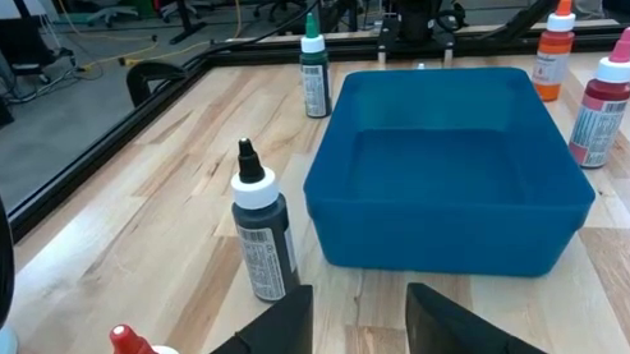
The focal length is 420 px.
Suppose the pink-capped bottle @ (610, 88) stays put and the dark bottle @ (258, 208) gets nudged toward it. Seen from the camera, does the dark bottle @ (258, 208) slide right or left? -> right
Would a hand coming straight in from the right edge of the frame pass the pink-capped bottle @ (610, 88)'s horizontal position before reaching the dark bottle @ (258, 208)'s? -> yes
